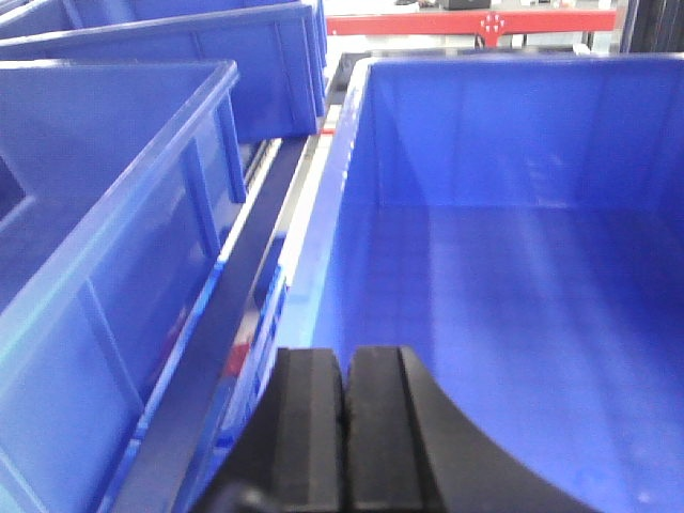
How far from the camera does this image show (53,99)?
61.4cm

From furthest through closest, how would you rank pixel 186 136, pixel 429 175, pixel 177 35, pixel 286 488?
pixel 177 35 > pixel 429 175 > pixel 186 136 > pixel 286 488

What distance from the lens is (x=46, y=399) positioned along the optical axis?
29.6 cm

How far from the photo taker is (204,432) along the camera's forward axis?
0.383 metres

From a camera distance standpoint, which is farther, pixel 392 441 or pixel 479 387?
pixel 479 387

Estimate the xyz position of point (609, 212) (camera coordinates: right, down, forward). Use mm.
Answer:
(303, -31, 601)

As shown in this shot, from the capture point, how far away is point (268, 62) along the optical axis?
0.692 meters

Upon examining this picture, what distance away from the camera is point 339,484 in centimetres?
7.3

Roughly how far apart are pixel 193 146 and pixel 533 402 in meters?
0.350

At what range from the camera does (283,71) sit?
699mm

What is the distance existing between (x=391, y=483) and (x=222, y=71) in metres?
0.535

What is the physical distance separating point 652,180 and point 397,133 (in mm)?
279

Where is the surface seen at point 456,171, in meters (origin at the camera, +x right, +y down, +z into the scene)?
(0.132, -0.078, 0.604)

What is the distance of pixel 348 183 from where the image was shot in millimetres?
386

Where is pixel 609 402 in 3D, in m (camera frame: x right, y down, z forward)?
(0.202, 0.122, 0.400)

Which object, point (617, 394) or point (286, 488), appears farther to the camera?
point (617, 394)

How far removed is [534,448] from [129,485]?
274 mm

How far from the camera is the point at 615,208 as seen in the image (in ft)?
1.976

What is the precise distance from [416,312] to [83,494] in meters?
0.292

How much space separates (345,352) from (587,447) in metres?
0.180

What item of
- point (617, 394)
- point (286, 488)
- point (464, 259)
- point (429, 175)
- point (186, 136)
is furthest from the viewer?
point (429, 175)

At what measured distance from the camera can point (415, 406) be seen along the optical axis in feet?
0.292

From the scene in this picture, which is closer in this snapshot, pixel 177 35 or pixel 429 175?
pixel 429 175
